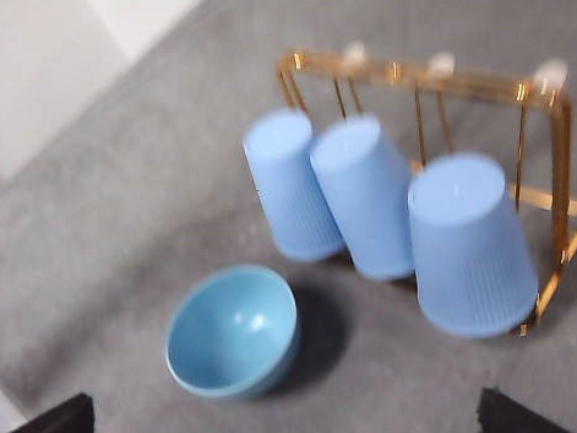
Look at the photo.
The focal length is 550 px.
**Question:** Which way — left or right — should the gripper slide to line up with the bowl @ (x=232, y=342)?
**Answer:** Left.

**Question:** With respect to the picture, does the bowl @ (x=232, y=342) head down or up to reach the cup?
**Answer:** Up.

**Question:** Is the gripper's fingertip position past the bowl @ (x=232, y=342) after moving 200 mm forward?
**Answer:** No.

